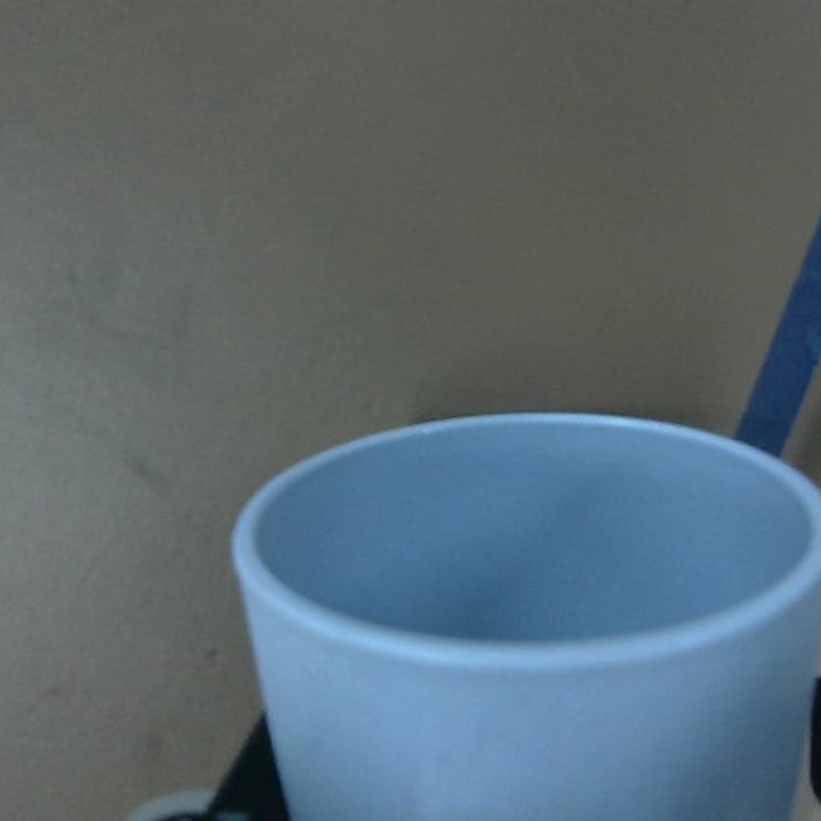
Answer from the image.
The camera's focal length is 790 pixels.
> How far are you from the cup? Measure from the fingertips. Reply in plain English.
21 millimetres away.
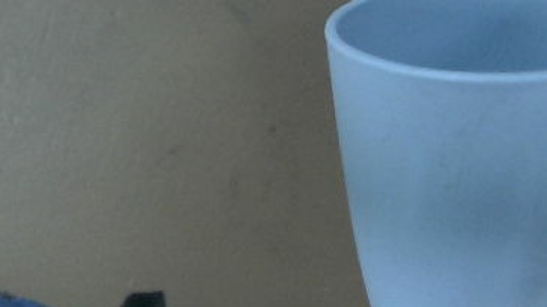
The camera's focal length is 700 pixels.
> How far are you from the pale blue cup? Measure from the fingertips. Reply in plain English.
56 millimetres away.
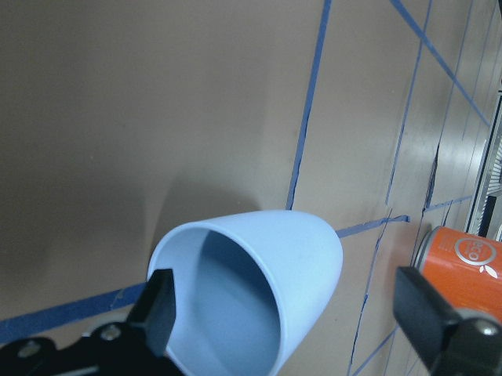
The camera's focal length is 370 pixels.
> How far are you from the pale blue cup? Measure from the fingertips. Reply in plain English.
61 millimetres away.
